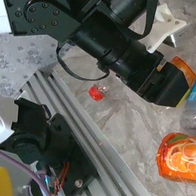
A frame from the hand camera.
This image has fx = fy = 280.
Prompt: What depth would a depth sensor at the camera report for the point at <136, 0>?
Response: Looking through the camera, the point at <136, 0> is about 30.3 centimetres away.

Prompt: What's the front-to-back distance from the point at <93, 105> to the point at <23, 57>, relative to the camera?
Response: Depth-wise, the point at <23, 57> exceeds the point at <93, 105> by 19.1 centimetres.

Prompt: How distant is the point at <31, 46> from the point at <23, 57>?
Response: The segment joining the point at <23, 57> and the point at <31, 46> has a length of 3.6 centimetres.

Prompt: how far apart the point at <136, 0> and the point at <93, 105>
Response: The distance separating the point at <136, 0> and the point at <93, 105> is roughly 32.1 centimetres.

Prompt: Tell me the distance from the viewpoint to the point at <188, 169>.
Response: In camera coordinates, the point at <188, 169> has a depth of 33.7 centimetres.

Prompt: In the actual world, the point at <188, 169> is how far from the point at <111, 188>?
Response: The distance from the point at <188, 169> to the point at <111, 188> is 17.1 centimetres.

